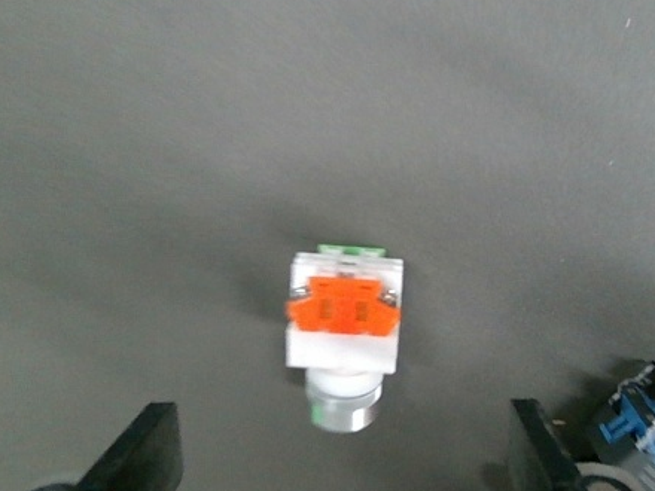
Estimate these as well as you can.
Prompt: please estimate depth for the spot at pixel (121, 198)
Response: 21.5 cm

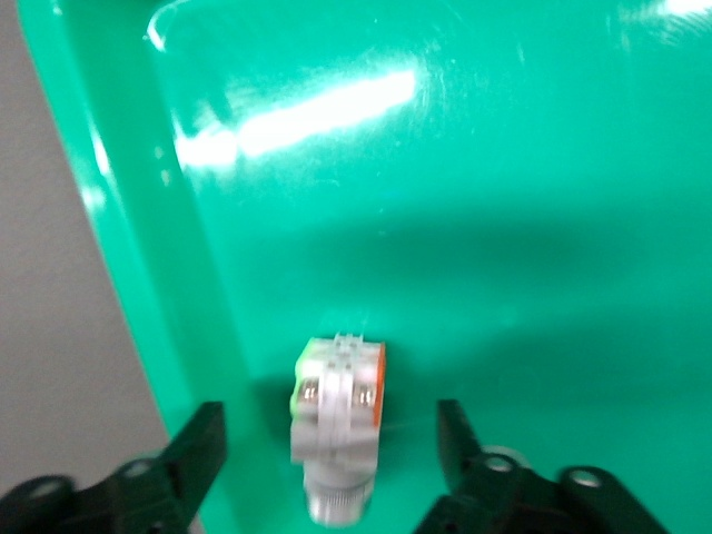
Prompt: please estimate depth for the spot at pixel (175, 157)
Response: 16.5 cm

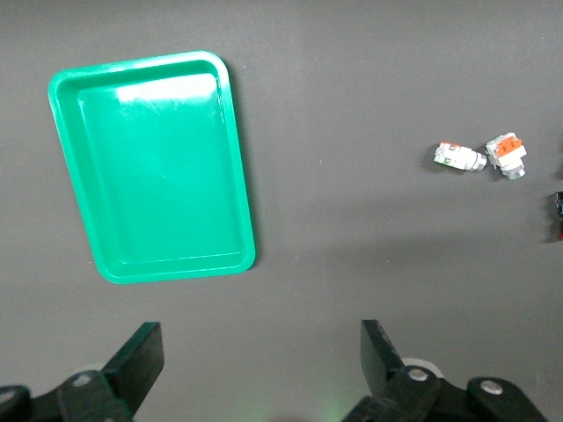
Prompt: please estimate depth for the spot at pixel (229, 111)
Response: 48.0 cm

